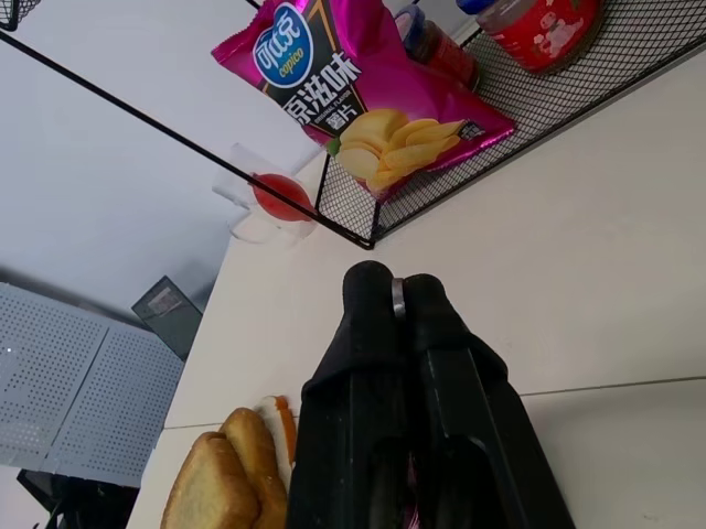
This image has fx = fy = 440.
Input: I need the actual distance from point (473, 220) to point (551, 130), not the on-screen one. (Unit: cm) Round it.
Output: 7 centimetres.
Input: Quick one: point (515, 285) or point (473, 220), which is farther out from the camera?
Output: Point (473, 220).
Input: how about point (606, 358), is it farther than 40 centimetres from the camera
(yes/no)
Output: No.
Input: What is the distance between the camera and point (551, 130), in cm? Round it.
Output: 27 centimetres.
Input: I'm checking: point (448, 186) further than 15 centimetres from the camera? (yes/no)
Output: Yes.
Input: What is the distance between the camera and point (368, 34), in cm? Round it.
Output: 27 centimetres.
